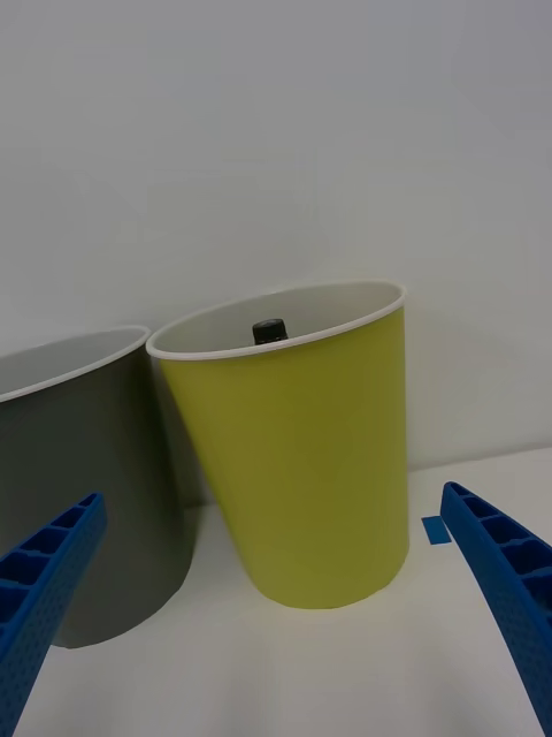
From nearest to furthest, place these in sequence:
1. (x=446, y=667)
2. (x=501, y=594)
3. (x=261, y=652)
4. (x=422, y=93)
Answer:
1. (x=501, y=594)
2. (x=446, y=667)
3. (x=261, y=652)
4. (x=422, y=93)

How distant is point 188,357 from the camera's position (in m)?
0.285

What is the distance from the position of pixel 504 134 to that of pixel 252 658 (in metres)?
0.480

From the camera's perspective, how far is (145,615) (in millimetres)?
385

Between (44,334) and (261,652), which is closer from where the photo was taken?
(261,652)

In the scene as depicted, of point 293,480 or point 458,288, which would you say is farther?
point 458,288

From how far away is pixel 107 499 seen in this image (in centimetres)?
34.4

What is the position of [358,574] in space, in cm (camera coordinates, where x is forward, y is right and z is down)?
(35.0, 6.5, 15.9)

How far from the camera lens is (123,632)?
0.377 metres

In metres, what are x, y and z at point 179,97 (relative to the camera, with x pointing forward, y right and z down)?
(0.391, -0.082, -0.238)

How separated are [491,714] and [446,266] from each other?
1.150 feet

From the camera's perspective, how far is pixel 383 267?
43.7cm

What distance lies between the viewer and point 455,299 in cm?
44.7

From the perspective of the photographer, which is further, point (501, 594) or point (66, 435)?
point (66, 435)

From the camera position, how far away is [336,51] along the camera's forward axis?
1.234 feet

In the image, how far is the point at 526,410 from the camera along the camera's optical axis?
490mm

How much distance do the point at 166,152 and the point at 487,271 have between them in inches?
12.69

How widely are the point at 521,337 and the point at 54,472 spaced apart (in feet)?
1.465

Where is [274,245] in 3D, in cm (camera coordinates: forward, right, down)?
(43.2, 0.0, -11.8)

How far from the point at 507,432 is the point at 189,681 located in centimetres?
39.9

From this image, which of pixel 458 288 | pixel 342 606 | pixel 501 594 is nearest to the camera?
pixel 501 594

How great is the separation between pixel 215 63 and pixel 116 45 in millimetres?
85

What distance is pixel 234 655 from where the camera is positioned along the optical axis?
336 millimetres
